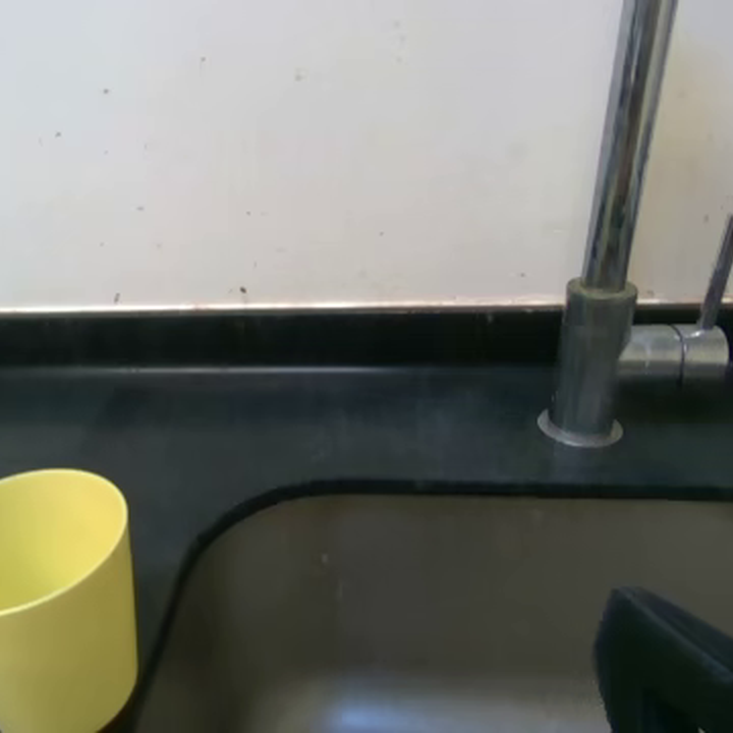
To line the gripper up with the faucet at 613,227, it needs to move 6.2 inches to the right.
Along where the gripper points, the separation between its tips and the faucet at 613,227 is 10.7 inches.
